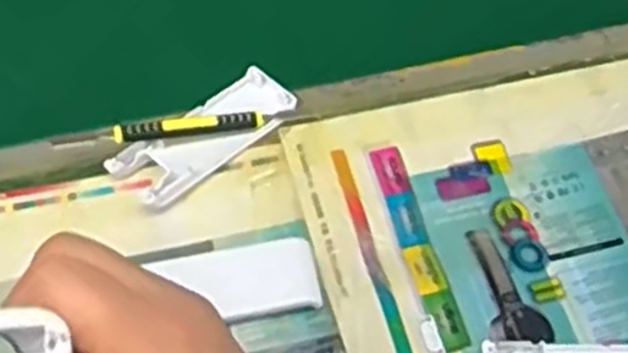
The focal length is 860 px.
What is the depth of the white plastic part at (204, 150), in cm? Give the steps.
Edges: (119, 181), (273, 78)
Physical size ≈ 10.3 cm
Size in pixels = sqrt((273 - 119)^2 + (181 - 78)^2) = 185 px
Distance = focal length * physical size / size in pixels = 860 * 10.3 / 185 = 47.9 cm
